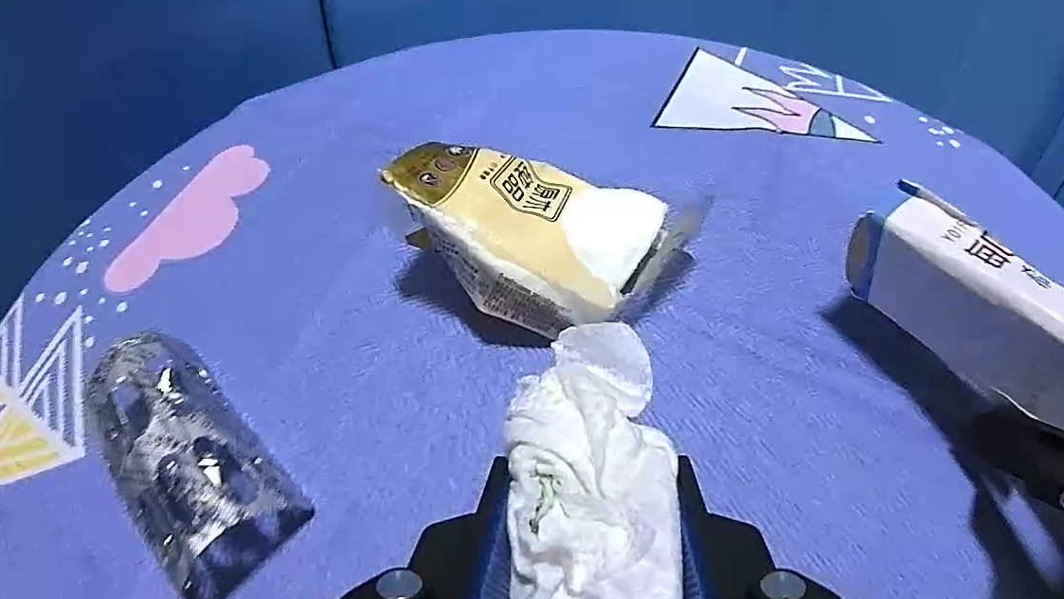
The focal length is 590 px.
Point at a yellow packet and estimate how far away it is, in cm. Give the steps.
Location: (528, 244)
Endpoints: (410, 210), (653, 282)
Span in the image = √((653 - 410)² + (282 - 210)²) = 253 px
True span ≈ 6.9 cm
Distance = focal length · true span / span in the image = 590 · 6.9 / 253 = 16.1 cm
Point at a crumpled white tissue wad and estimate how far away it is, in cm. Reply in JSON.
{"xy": [594, 537], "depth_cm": 9.7}
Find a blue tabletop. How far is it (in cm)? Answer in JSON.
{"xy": [367, 376], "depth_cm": 15.6}
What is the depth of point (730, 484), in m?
0.14
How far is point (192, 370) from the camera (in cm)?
14.0
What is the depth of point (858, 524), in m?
0.14
